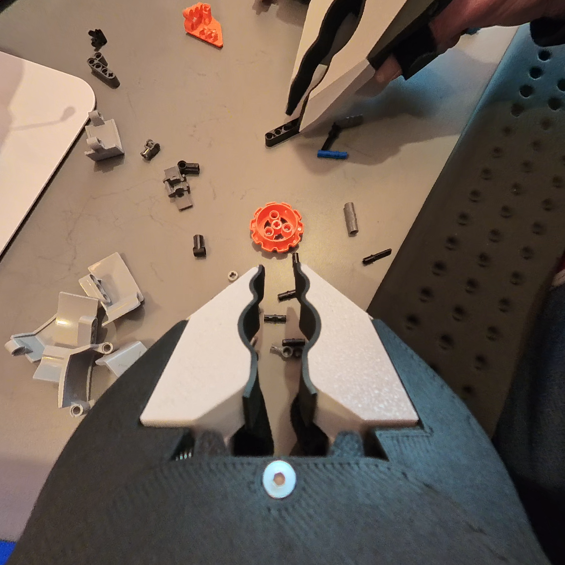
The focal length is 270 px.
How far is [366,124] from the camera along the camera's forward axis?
0.236m

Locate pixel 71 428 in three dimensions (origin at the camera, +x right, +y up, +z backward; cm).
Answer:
(-13.8, -9.7, -16.9)

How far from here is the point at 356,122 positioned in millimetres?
230

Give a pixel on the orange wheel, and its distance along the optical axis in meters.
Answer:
[275, 226], 0.203 meters

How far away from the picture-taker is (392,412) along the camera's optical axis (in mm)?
63

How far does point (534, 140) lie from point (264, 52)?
9.32 inches

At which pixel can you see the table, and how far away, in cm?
[204, 92], 24.2 cm

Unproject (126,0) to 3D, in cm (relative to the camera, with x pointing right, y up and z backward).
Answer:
(-14.9, 26.9, -26.9)

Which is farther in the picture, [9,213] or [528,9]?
[9,213]

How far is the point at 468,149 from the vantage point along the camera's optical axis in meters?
0.212

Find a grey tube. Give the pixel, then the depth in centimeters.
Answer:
[351,218], 20.6 centimeters

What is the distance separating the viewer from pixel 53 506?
1.85 inches

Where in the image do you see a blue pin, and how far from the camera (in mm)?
[332, 154], 222 mm

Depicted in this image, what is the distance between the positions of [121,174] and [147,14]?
0.564 feet

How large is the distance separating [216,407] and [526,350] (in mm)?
205

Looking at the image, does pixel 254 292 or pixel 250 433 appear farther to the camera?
pixel 250 433

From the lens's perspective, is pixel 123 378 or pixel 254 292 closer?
pixel 123 378

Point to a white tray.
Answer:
[16, 133]

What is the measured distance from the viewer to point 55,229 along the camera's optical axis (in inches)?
8.13

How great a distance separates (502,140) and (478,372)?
17.6cm

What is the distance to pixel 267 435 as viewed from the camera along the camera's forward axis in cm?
17.0

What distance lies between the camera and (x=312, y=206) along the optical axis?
21.5cm
